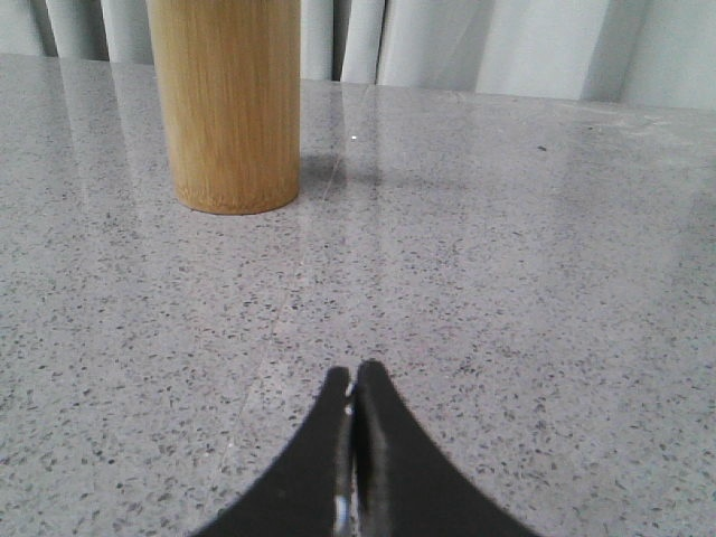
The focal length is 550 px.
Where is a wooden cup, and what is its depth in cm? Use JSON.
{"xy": [226, 101], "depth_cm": 29.4}
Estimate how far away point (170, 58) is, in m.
0.290
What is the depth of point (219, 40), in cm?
27.9
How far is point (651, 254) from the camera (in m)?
0.317
